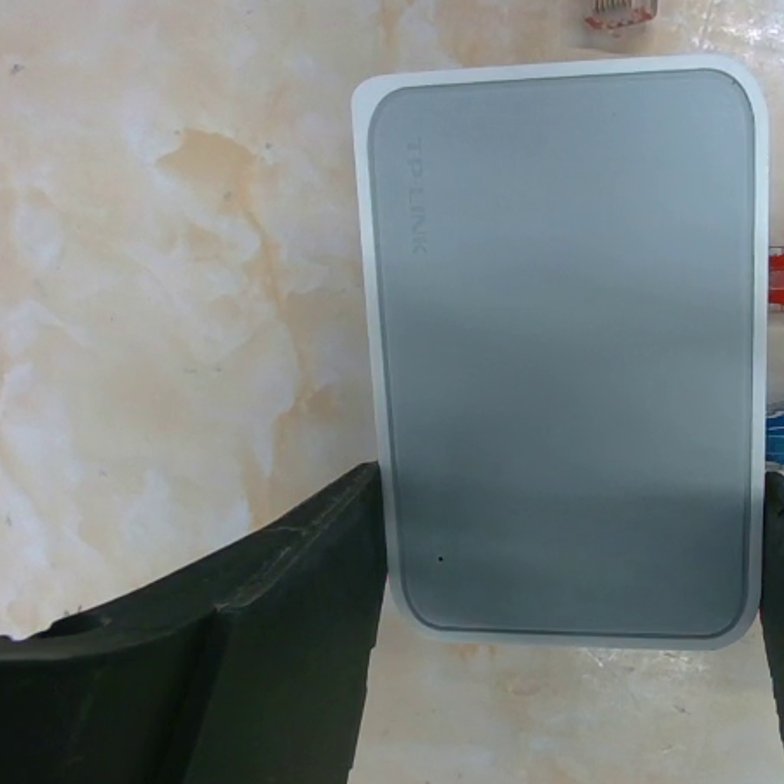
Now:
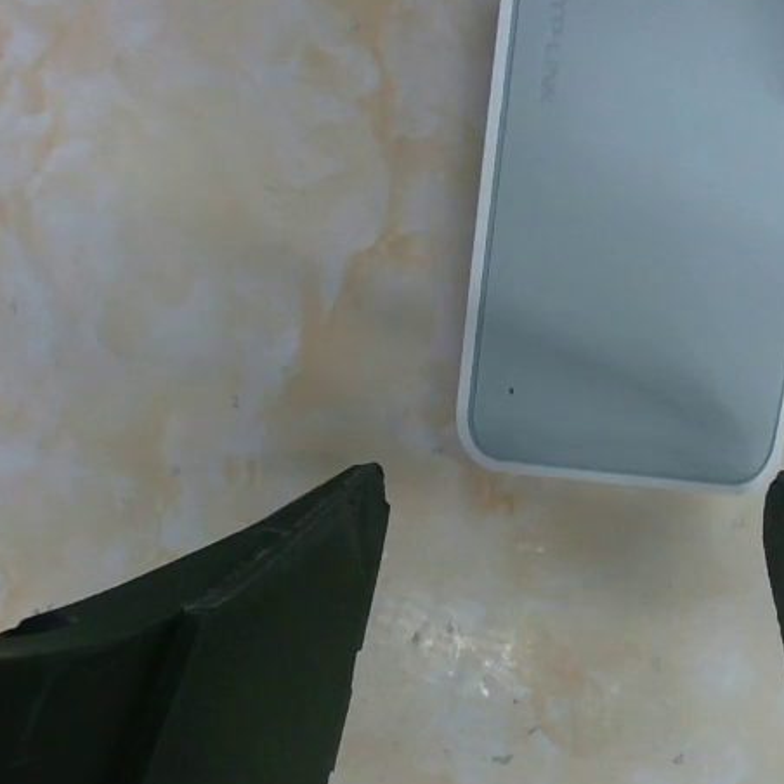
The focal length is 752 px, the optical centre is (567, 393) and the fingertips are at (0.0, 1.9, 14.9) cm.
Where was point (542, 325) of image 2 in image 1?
[458, 484]
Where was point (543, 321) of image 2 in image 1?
[459, 480]
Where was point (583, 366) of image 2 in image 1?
[511, 523]
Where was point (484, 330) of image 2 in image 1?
[401, 498]
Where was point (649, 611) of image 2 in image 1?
[670, 743]
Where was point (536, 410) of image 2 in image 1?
[475, 576]
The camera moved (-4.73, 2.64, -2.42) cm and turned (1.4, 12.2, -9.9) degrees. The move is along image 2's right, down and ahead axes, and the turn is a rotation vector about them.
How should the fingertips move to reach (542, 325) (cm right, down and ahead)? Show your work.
In image 1: (458, 484)
Lens distortion: small
Without the rotation = (458, 484) rotated by (-1.4, -12.2, 9.9) degrees = (270, 473)
Disparity in x = 270 - 542 = -272 px
Pixels from centre = 270 - 567 = -297 px
Depth = (focal length × move right - pixels from centre × move ahead) / disparity = (752 × (-4.73) - (-297) × (-2.42)) / (-272) = (-3556.96 - 718.74) / (-272) = -4275.7 / (-272) = 15.7 cm
Right of the camera = (x - centre x) × depth / focal length = (542 - 567) × 15.7 / 752 = -0.5 cm
Down from the camera = (y - centre y) × depth / focal length = (325 - 393) × 15.7 / 752 = -1.4 cm
Offset = (right, down, depth) - fingertips = (-0.5, -1.4, 15.7) - (0.0, 1.9, 14.9) = (-0.5, -3.3, 0.8) cm
Would the fingertips close on that exact spot? no
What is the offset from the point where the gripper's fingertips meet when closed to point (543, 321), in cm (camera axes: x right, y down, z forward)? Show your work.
In image 1: (459, 480)
Lens distortion: small
Without the rotation = (459, 480) rotated by (-1.4, -12.2, 9.9) degrees = (272, 469)
Disparity in x = 272 - 543 = -271 px
Pixels from centre = 272 - 567 = -295 px
Depth = (focal length × move right - pixels from centre × move ahead) / disparity = (752 × (-4.73) - (-295) × (-2.42)) / (-271) = (-3556.96 - 713.9) / (-271) = -4270.86 / (-271) = 15.8 cm
Right of the camera = (x - centre x) × depth / focal length = (543 - 567) × 15.8 / 752 = -0.5 cm
Down from the camera = (y - centre y) × depth / focal length = (321 - 393) × 15.8 / 752 = -1.5 cm
Offset = (right, down, depth) - fingertips = (-0.5, -1.5, 15.8) - (0.0, 1.9, 14.9) = (-0.5, -3.4, 0.9) cm
Would the fingertips close on that exact spot? no
